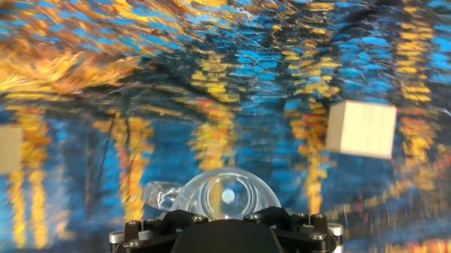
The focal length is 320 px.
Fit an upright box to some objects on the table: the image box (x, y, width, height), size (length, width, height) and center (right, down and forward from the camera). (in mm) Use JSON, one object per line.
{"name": "wooden block", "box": [326, 100, 71, 59], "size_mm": [65, 62, 57], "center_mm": [165, 4, 401]}

